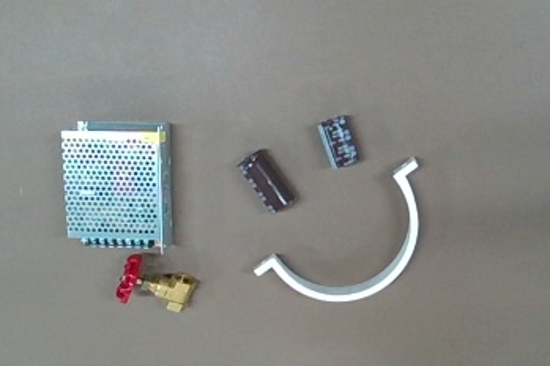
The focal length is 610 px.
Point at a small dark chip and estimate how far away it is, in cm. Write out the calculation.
Location: (259, 169)
Edge pixels: (250, 155), (284, 209)
Span in pixels = √((284 - 250)² + (209 - 155)²) = 64 px
Real span ≈ 6.5 cm
Depth = focal length × real span / span in pixels = 610 × 6.5 / 64 = 62.0 cm
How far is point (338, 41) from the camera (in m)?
0.605
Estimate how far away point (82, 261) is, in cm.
66.0
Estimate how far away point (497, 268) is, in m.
0.637
